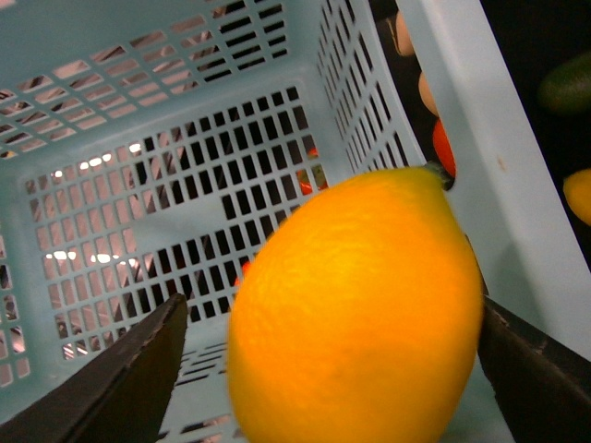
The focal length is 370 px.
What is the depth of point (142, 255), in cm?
33.5
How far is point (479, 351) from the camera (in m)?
0.087
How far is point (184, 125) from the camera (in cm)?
33.7
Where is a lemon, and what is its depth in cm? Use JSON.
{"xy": [355, 304], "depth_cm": 7.5}
